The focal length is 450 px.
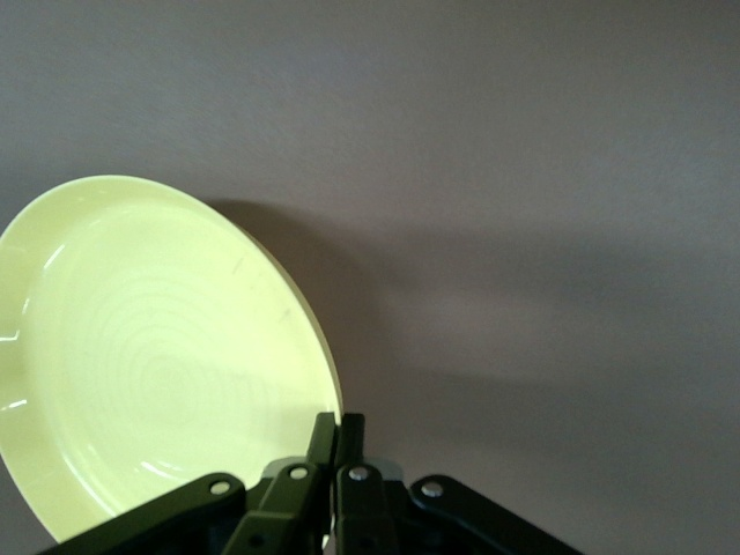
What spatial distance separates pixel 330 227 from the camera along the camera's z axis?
0.705ft

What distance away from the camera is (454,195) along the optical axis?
20.9cm

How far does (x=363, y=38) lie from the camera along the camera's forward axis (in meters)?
0.199

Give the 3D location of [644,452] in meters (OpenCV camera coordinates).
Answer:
(0.139, 0.089, 0.227)

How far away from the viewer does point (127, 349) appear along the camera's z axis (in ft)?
0.648

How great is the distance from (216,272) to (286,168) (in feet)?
0.213

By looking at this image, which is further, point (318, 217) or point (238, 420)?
point (318, 217)

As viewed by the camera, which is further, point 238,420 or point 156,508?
point 238,420

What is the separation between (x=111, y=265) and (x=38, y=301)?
0.046 m

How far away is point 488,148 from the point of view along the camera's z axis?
0.205m

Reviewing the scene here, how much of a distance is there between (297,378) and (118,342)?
0.289ft

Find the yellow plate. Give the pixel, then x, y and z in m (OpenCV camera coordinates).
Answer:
[163,357], at (-0.091, 0.034, 0.193)

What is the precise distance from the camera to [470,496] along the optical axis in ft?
0.353

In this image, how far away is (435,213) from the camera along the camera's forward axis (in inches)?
8.31

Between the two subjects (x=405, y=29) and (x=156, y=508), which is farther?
(x=405, y=29)

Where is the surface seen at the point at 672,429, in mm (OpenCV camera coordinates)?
(152, 76, 224)

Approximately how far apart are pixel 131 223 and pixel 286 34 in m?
0.108

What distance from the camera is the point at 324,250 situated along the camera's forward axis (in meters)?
0.217
